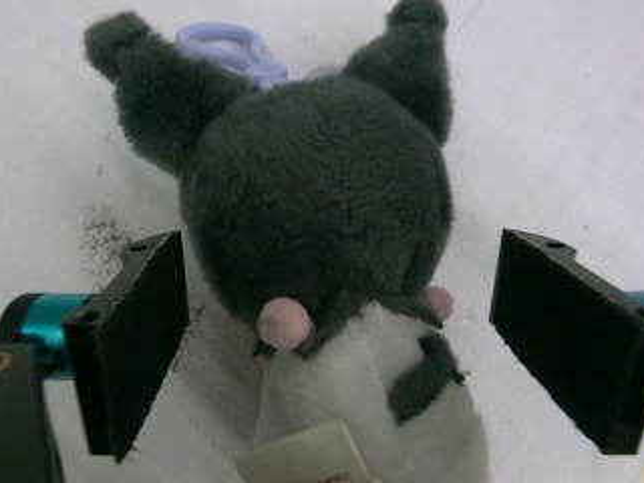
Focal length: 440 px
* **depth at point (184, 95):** 0.10 m
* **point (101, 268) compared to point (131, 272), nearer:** point (131, 272)
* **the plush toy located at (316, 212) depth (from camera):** 0.08 m
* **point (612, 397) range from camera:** 0.07 m
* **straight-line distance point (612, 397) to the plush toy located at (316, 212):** 0.06 m
